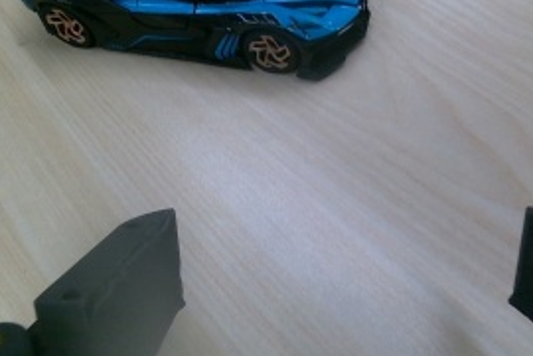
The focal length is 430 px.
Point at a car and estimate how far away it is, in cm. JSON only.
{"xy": [273, 20], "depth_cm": 15.3}
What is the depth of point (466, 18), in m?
0.19
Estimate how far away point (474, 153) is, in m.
0.15
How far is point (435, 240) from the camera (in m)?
0.14
